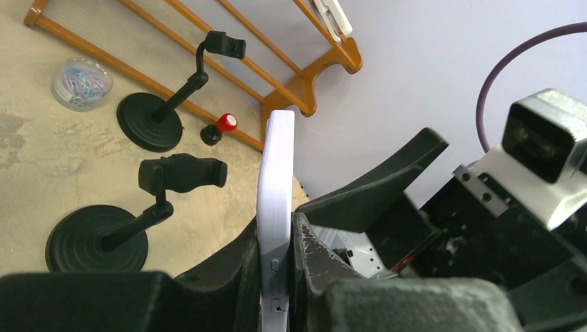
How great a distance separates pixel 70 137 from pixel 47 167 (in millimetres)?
55

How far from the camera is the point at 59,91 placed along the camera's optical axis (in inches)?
15.77

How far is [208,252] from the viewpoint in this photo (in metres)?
0.507

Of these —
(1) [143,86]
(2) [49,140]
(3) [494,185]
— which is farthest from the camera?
(1) [143,86]

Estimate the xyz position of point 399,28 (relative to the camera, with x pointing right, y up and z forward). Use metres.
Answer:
(0.223, 0.310, 0.650)

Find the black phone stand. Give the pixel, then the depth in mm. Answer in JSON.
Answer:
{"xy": [181, 173], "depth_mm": 270}

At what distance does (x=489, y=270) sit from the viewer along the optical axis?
0.176 m

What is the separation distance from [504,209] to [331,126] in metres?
0.631

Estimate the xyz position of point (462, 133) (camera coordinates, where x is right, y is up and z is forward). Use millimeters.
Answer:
(381, 83, 685)

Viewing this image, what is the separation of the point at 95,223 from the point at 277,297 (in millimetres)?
359

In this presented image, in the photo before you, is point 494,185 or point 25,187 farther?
point 25,187

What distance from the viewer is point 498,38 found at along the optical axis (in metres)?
0.593

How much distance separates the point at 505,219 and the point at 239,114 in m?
0.645

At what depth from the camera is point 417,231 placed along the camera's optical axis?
0.216 meters

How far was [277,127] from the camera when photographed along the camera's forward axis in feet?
0.416

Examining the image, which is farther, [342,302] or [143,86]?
[143,86]

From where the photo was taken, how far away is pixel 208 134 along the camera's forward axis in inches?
23.75

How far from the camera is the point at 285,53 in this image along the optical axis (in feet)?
2.491
